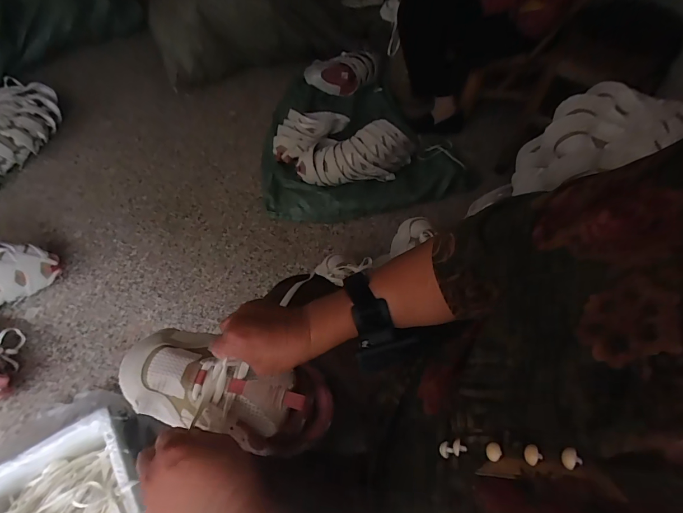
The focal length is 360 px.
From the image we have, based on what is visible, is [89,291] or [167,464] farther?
[89,291]

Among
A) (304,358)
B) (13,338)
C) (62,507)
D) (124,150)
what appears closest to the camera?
(304,358)

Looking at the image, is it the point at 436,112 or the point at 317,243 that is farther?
the point at 436,112

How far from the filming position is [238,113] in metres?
1.45

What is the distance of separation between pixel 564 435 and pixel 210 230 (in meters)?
1.05

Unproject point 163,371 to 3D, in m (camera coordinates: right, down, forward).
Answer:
(-0.193, 0.124, 0.389)

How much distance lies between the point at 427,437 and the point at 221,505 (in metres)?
0.17

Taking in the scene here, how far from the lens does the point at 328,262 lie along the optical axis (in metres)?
0.84

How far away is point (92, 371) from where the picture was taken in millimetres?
841

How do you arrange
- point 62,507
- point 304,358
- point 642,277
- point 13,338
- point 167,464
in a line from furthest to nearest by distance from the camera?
1. point 13,338
2. point 62,507
3. point 304,358
4. point 167,464
5. point 642,277

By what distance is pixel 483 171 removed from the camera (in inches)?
52.00

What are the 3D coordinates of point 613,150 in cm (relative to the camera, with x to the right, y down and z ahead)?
(46.4, -18.1, 61.3)

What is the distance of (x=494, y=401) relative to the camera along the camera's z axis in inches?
9.41

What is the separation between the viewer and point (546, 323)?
23.0 centimetres

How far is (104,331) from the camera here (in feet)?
2.94

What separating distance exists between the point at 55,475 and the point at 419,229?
817mm

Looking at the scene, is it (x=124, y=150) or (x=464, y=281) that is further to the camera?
(x=124, y=150)

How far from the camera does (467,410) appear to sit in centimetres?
24.9

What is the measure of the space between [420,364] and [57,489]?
2.112 feet

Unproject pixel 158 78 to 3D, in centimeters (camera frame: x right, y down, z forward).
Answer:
(-75.7, -73.6, 149.0)

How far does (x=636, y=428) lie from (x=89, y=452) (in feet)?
2.72

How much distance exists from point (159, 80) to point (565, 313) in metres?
1.73

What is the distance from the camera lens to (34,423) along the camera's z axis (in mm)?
750
